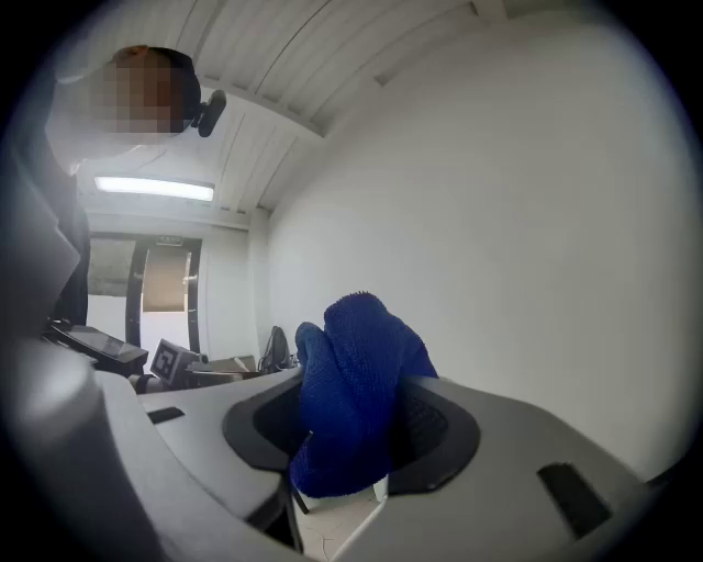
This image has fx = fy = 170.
Kindly provide the distance between point [310, 173] and the blue cloth at [350, 389]. In centimeters, please. No need to be exact.
Answer: Around 161 centimetres.
Quick check: how far is point [204, 245] from point [506, 257] (centimeters)? No need to be exact.
Answer: They're about 250 centimetres apart.
Is it more than 5.5 centimetres from the camera to the blue cloth at [350, 389]? Reply YES or NO.
Answer: YES.
What's the spatial distance between point [272, 279] and point [248, 188] (centimeters)? No need to be exact.
Answer: 109 centimetres
Say which is more distant from the camera: point [272, 279] or point [506, 257].
Answer: Point [272, 279], by depth.
By how much does the camera's distance to point [310, 173] exceed its distance to point [425, 154] (centimeters)? No need to be exact.
Answer: The gap is 69 centimetres.
Of point [204, 245] and point [376, 173], which one is farther from the camera?
Answer: The more distant is point [204, 245].
From the camera, how far is point [248, 188] (centimeters)? No need to be exact.
Answer: The depth is 155 centimetres.
